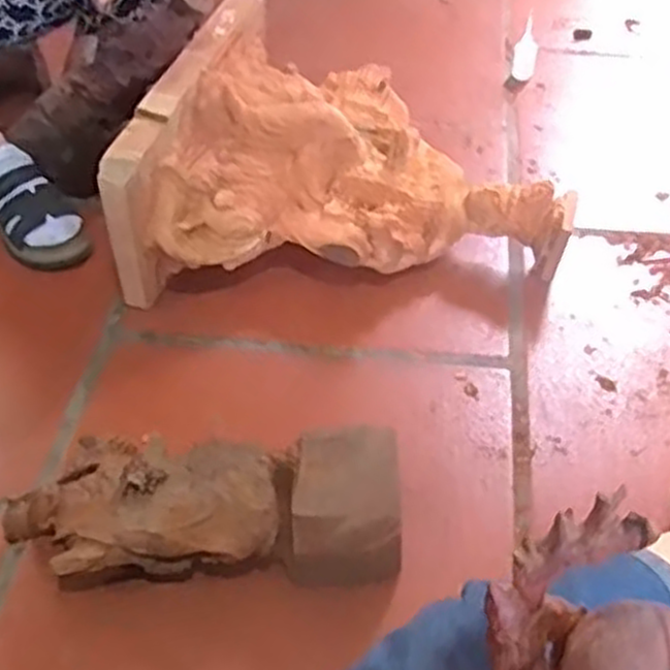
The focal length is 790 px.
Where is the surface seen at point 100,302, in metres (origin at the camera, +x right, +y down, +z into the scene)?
(-0.302, -0.036, 1.063)

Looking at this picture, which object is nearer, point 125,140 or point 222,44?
point 125,140

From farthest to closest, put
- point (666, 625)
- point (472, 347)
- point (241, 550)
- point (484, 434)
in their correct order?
point (472, 347) > point (484, 434) > point (241, 550) > point (666, 625)

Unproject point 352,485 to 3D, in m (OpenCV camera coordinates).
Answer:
(0.017, 0.143, 0.731)

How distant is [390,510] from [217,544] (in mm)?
162

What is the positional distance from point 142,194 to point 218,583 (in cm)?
44.2

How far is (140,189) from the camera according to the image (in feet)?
3.02

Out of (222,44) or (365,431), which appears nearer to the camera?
(365,431)

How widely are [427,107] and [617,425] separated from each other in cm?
65.3

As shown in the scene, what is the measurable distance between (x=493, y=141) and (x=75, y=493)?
846mm

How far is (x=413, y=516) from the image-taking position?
0.80m

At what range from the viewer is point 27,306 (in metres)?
1.07

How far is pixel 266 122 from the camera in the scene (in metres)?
1.01

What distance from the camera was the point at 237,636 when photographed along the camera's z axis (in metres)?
0.72

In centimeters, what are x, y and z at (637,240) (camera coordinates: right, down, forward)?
(42.7, -13.0, 111.0)

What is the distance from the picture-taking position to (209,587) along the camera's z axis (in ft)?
2.50

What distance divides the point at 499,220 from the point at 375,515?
47.9 centimetres

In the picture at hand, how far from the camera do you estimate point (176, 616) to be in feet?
2.43

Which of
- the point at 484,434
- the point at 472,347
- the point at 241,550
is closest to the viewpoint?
the point at 241,550

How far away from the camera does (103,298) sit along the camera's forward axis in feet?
3.51

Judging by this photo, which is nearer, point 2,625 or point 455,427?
point 2,625

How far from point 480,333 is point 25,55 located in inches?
34.52

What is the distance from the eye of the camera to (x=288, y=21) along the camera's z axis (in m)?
1.52
